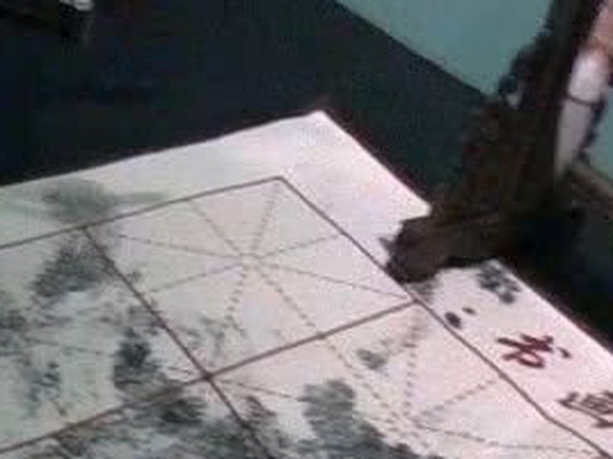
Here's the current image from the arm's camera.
The estimated depth of the surface at (490, 3) from the camera is 516 millimeters.
From the lens, the surface at (550, 90) is about 341 millimeters away.
The surface at (508, 382) has a depth from the camera of 327 millimeters.
The front-to-back separation from the surface at (58, 23) back to the surface at (552, 231) is 109 millimeters.
Along the camera's viewing axis, the surface at (341, 307) is 352 millimeters out.
The depth of the surface at (335, 448) is 290 millimeters.
